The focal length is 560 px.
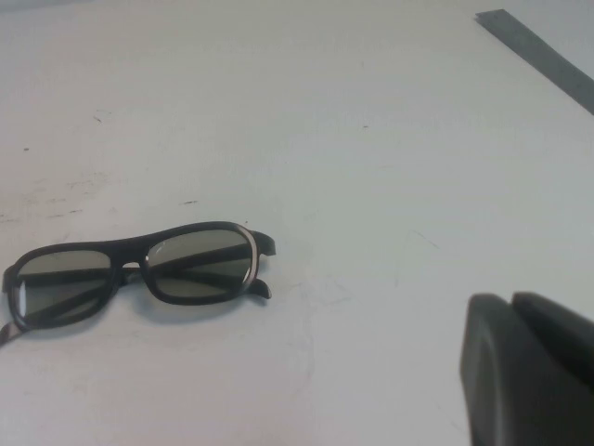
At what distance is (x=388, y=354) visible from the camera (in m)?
0.269

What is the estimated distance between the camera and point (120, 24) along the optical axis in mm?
600

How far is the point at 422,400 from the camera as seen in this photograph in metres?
0.250

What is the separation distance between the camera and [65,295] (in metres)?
0.303

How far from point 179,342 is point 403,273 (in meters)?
0.126

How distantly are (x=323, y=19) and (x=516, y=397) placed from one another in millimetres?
555

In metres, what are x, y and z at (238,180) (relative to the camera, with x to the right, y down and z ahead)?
(-0.034, -0.033, 0.382)

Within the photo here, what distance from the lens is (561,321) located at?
0.100 m

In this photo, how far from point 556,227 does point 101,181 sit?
296mm

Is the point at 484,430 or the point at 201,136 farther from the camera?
the point at 201,136

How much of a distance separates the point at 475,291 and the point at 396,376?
2.78 inches

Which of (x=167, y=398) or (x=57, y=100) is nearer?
(x=167, y=398)

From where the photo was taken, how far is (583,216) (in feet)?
1.100

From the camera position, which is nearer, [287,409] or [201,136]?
[287,409]

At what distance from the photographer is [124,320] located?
11.56 inches

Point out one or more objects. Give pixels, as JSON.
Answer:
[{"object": "glasses", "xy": [143, 271]}]

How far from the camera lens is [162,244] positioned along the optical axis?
30.9 centimetres

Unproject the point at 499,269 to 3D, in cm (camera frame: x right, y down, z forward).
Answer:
(11.5, 2.2, 30.6)
